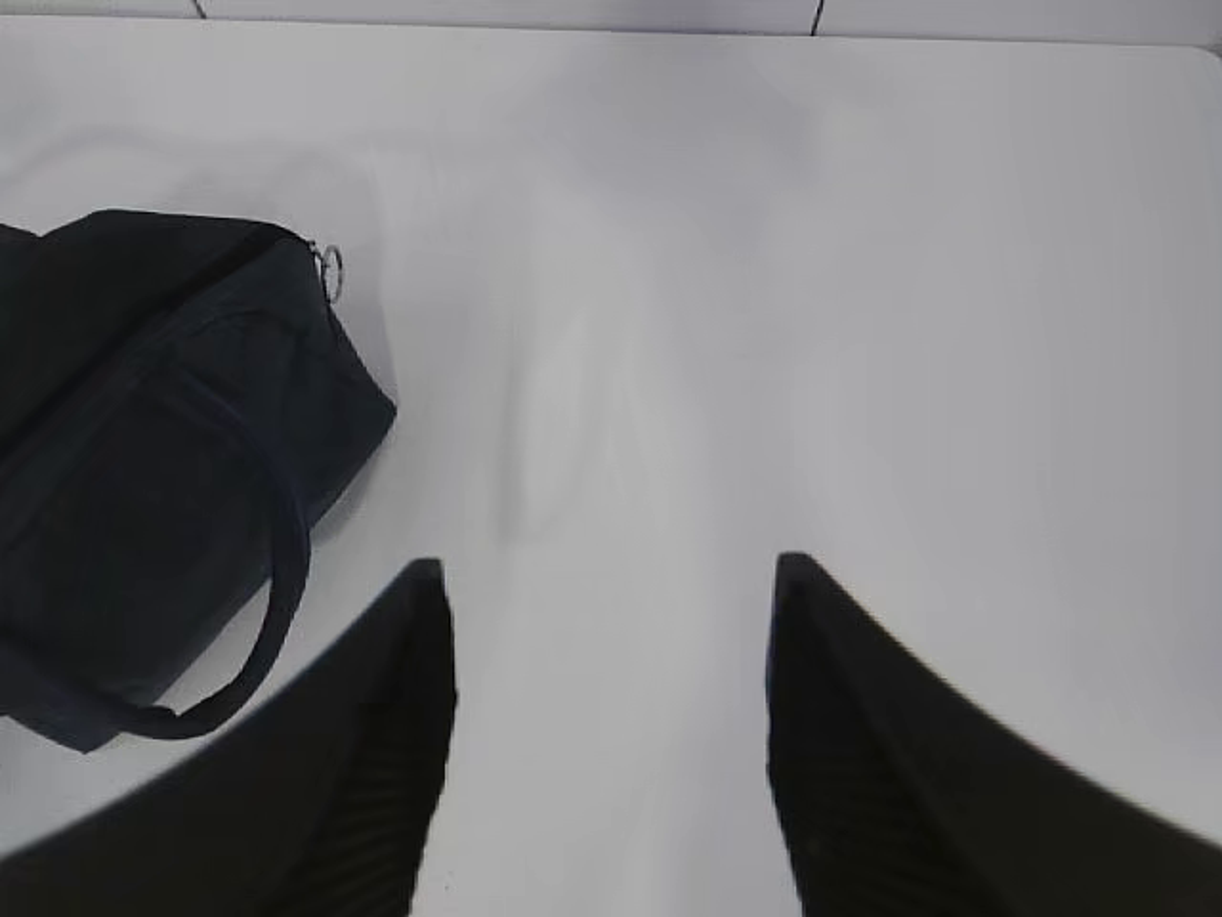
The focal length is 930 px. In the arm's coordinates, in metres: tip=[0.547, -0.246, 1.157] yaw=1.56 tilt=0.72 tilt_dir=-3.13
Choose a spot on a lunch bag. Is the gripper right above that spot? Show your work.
Lunch bag: pixel (153, 459)
Going straight down, the gripper lands at: (608, 686)
Offset right in the image: about -0.174 m
Offset up in the image: about 0.084 m
Image right, in the arm's axes = (cos(yaw), sin(yaw)) = (cos(1.56), sin(1.56)) = (0.011, 1.000)
Image up, in the arm's axes = (-sin(yaw), cos(yaw)) = (-1.000, 0.011)
Move = offset right * image right + offset up * image up = -0.174 * (0.011, 1.000) + 0.084 * (-1.000, 0.011) = (-0.086, -0.173) m
New position = tip + move = (0.547, -0.246) + (-0.086, -0.173) = (0.461, -0.419) m
Distance to move = sqrt((-0.086)^2 + (-0.173)^2) = 0.193 m
Lined up (within 0.02 m)? 0.193 >= 0.02, so no
